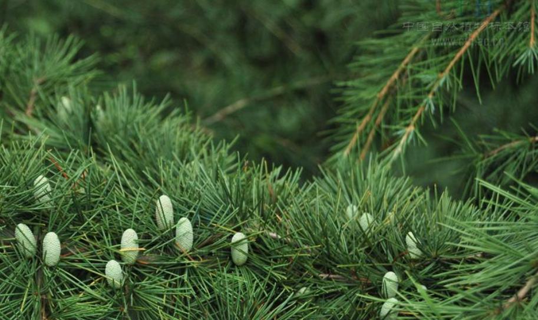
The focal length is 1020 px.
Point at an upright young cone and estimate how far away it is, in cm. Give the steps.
Pixel: (129, 246)
Opposite edges: (129, 228), (129, 264)
Size in pixels = 264 - 228 = 36 px
Actual size ~ 3.3 cm
Distance = focal length * actual size / size in pixels = 1020 * 3.3 / 36 = 93.5 cm
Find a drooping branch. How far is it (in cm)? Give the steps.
Pixel: (442, 78)
Opposite edges: (392, 158), (503, 5)
Size in pixels = sqrt((503 - 392)**2 + (158 - 5)**2) = 189 px
Actual size ~ 22.6 cm
Distance = focal length * actual size / size in pixels = 1020 * 22.6 / 189 = 122.0 cm
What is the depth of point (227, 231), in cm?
98.2
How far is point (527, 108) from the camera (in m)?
1.487
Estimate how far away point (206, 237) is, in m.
0.978
